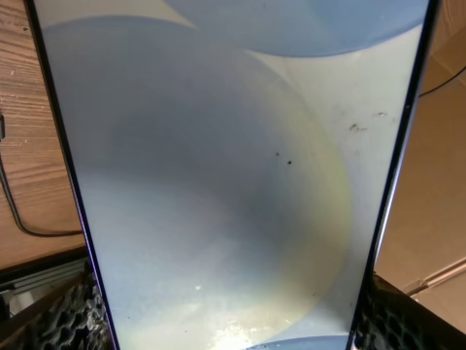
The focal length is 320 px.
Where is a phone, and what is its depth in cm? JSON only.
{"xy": [233, 103], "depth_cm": 6.6}
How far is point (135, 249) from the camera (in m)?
0.08
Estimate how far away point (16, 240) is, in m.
0.36
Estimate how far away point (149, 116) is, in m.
0.07
